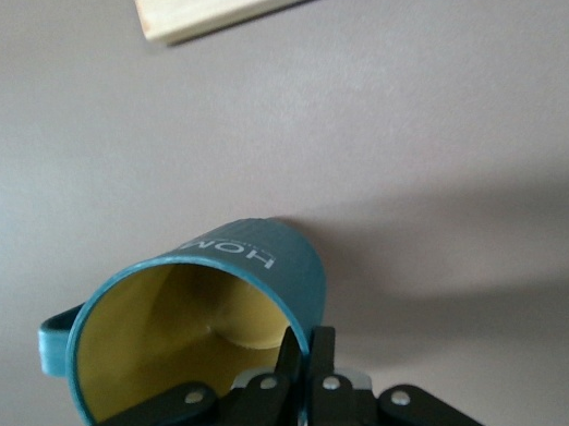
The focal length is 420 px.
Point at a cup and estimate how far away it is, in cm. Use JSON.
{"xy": [201, 312], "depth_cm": 21.9}
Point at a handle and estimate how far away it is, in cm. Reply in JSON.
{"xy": [52, 333], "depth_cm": 15.6}
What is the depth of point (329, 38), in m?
0.226
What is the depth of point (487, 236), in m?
0.221
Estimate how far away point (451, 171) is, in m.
0.220
